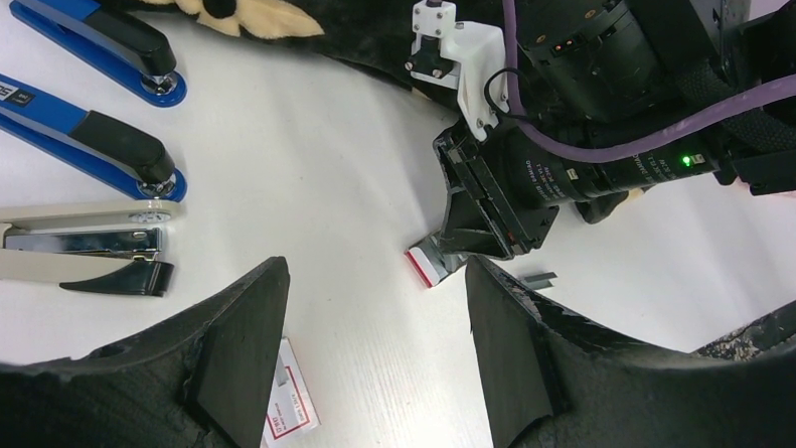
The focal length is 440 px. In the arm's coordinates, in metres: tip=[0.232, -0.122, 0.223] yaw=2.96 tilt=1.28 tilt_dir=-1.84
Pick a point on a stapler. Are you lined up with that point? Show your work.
Stapler: at (107, 37)
Spot straight below the gripper: (305, 330)
Gap right in the picture ≈ -0.168 m
Gap up in the picture ≈ 0.203 m
Picture right, in the arm's axes = (cos(yaw), sin(yaw)) = (cos(2.96), sin(2.96)) = (-0.984, 0.181)
Picture up, in the arm's axes = (-sin(yaw), cos(yaw)) = (-0.181, -0.984)
Move = gap right * picture right + gap up * picture up = -0.168 * (-0.984, 0.181) + 0.203 * (-0.181, -0.984) = (0.129, -0.230) m
Goal = tip + move = (0.232, -0.122) + (0.129, -0.230) = (0.361, -0.352) m
Length of the move = sqrt(0.129^2 + (-0.230)^2) = 0.264 m
Lined up (within 0.02 m)? 0.264 >= 0.02, so no
